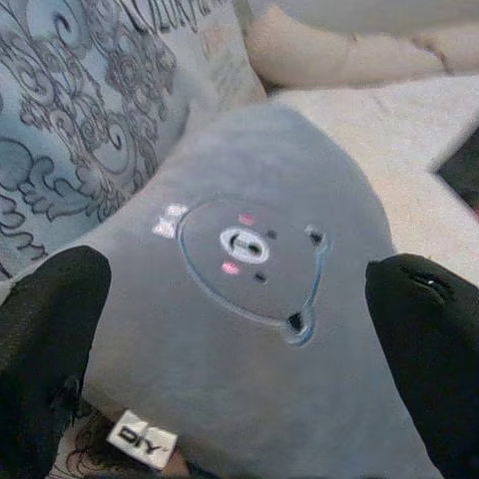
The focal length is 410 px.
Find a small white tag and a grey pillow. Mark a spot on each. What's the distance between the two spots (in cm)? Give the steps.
Small white tag: at (141, 441), depth ≈ 18.1 cm
Grey pillow: at (261, 328), depth ≈ 19.7 cm
Difference in the image plane ≈ 7.2 cm
Depth difference = 19.7 − 18.1 = 1.6 cm
Straight-line distance = √(difference in the image plane² + depth difference²) = √(7.2² + 1.6²) = 7.4 cm
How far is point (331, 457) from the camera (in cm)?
20.2
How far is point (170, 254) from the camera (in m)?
0.200
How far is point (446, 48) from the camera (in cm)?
106.6
